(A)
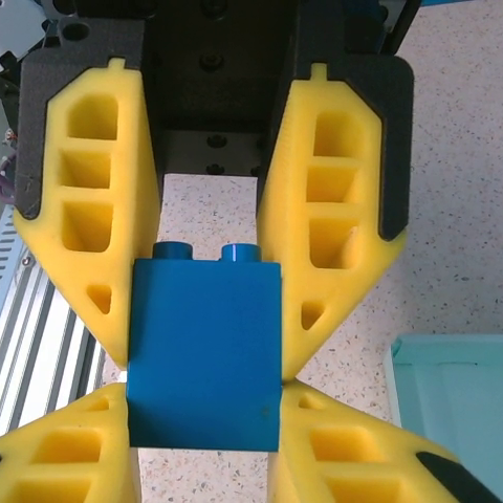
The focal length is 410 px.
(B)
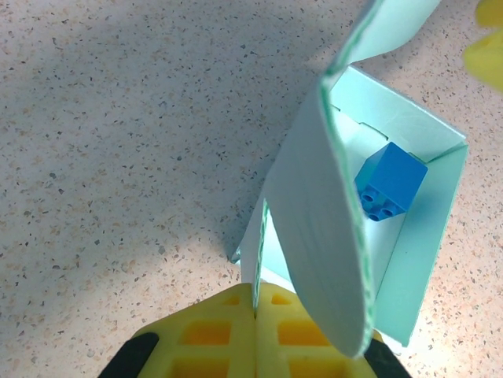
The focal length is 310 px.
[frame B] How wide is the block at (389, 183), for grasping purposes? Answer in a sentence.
It measures about 41 millimeters.
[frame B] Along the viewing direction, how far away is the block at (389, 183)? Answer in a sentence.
It's 199 millimeters away.
